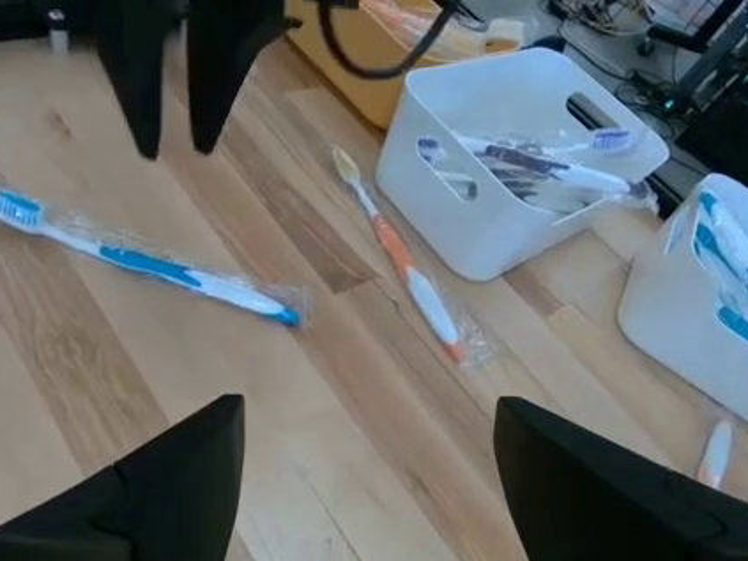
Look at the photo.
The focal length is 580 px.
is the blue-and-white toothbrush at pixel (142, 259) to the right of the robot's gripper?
Nope
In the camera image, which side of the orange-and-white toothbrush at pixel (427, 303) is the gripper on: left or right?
Left
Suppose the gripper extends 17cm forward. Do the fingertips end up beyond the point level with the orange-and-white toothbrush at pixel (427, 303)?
Nope
